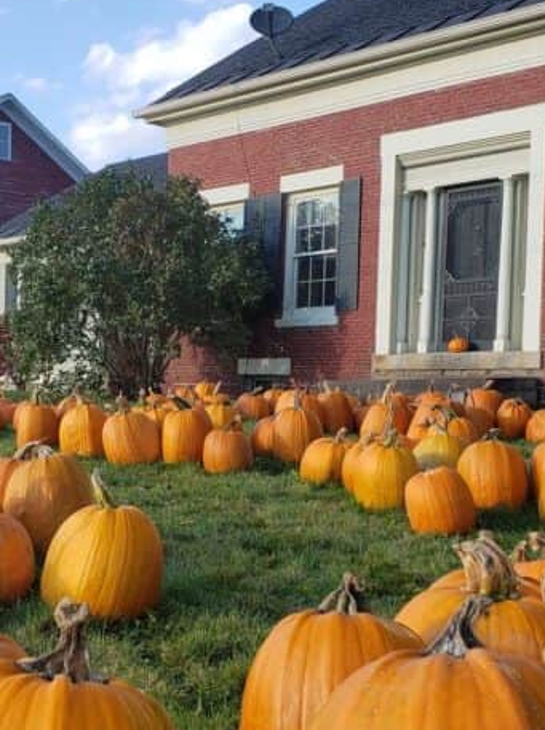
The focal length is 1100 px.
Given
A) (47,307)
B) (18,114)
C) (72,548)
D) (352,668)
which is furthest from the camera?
(18,114)

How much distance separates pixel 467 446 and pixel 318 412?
2.13 m

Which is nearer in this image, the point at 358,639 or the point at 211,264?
the point at 358,639

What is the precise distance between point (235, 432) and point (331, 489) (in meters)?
1.12

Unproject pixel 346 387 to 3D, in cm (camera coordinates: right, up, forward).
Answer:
(96, -30, 1462)

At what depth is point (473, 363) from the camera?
1385 cm

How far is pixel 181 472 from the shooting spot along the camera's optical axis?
23.9ft

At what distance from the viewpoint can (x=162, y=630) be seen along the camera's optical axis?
3.66 m

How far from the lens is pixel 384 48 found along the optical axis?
1470 cm

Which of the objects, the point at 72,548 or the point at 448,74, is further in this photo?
the point at 448,74

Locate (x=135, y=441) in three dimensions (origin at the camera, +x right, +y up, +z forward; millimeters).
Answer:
(-965, -538, 7654)

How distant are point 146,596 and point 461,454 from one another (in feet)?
9.47

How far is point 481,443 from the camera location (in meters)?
6.01

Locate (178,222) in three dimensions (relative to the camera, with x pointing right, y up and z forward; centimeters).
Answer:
(-129, 192, 1495)

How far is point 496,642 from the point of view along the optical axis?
2.27 m

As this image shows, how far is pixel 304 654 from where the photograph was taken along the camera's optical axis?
86.1 inches

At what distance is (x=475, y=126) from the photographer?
14.3 metres

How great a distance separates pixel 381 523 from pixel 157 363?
31.1 feet

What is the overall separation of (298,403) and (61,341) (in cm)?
664

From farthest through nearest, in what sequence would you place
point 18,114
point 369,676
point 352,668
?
point 18,114 > point 352,668 > point 369,676

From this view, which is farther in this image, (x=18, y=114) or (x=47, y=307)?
(x=18, y=114)

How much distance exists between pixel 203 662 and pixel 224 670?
139mm

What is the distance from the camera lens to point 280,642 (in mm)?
2246
